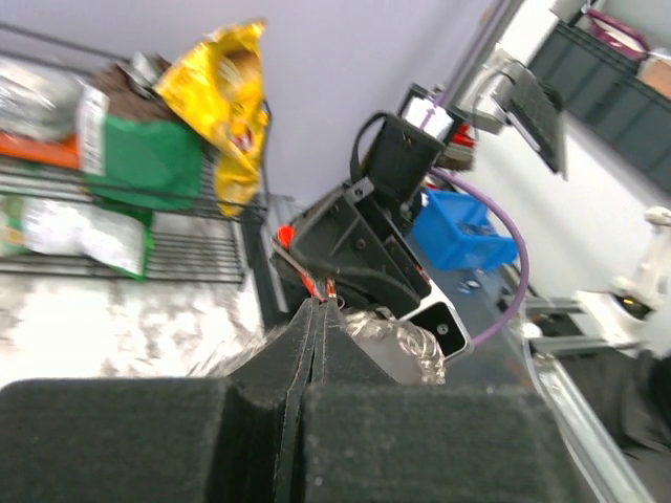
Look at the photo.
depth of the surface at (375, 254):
0.282 meters
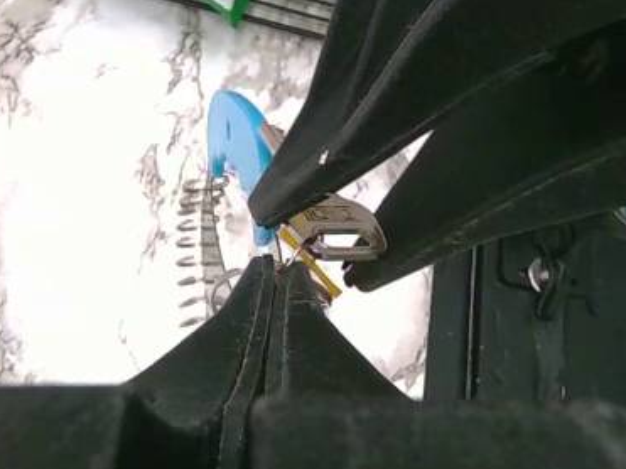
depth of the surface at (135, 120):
0.455 meters
